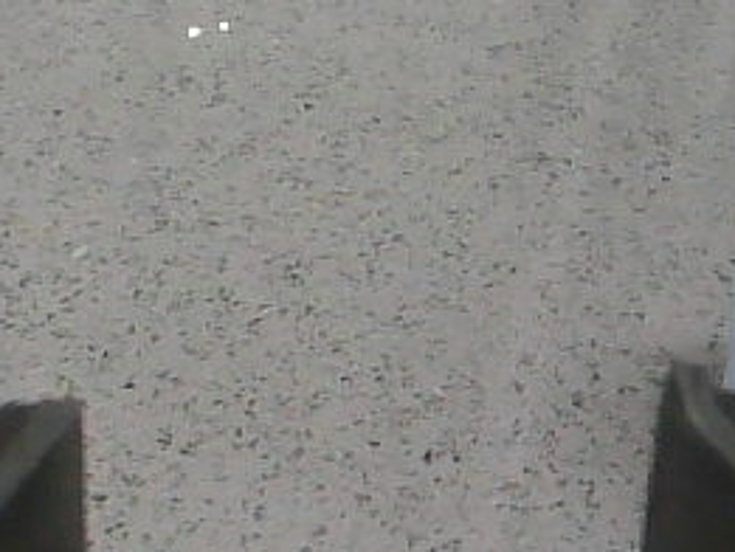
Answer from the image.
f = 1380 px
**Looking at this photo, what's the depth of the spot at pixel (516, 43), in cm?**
approximately 48.6 cm

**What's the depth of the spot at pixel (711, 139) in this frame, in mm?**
approximately 450 mm

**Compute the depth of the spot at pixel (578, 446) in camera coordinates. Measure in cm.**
approximately 35.1 cm

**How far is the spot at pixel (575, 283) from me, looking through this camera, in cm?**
approximately 39.5 cm

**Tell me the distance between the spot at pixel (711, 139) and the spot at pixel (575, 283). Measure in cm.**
approximately 8.9 cm

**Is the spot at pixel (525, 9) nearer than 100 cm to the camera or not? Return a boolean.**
true

